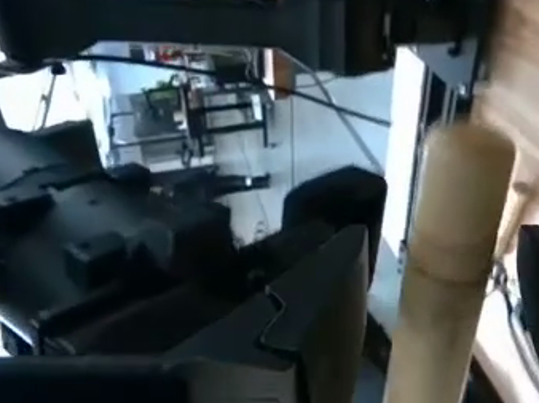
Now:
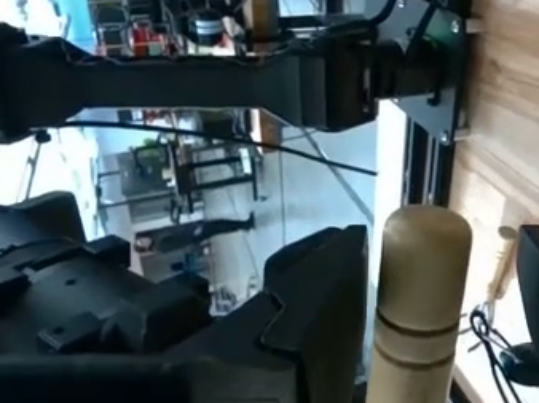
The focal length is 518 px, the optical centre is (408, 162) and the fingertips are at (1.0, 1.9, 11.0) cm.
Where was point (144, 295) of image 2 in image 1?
[169, 214]
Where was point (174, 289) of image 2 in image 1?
[198, 209]
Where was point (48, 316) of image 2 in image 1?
[74, 232]
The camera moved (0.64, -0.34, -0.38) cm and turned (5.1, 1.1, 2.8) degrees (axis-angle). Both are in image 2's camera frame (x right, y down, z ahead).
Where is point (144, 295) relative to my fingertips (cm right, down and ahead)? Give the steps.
Same point in image 1: (169, 214)
Lens distortion: too large to triangulate
Depth by eye ≈ 16.7 cm
Right of the camera = (x - centre x) × depth / focal length = (144 - 408) × 16.7 / 518 = -8.5 cm
Down from the camera = (y - centre y) × depth / focal length = (295 - 162) × 16.7 / 518 = 4.3 cm
From the fingertips = (right, down, depth) - fingertips = (-8.5, 4.3, 16.7) - (1.0, 1.9, 11.0) = (-9.5, 2.4, 5.7) cm
If I closed now, would that point be between the fingertips? no
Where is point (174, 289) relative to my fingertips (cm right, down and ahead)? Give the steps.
Same point in image 1: (198, 209)
Lens distortion: too large to triangulate
Depth by eye ≈ 17.2 cm
Right of the camera = (x - centre x) × depth / focal length = (174 - 408) × 17.2 / 518 = -7.8 cm
Down from the camera = (y - centre y) × depth / focal length = (289 - 162) × 17.2 / 518 = 4.2 cm
From the fingertips = (right, down, depth) - fingertips = (-7.8, 4.2, 17.2) - (1.0, 1.9, 11.0) = (-8.8, 2.3, 6.2) cm
If I closed now, would that point be between the fingertips? no
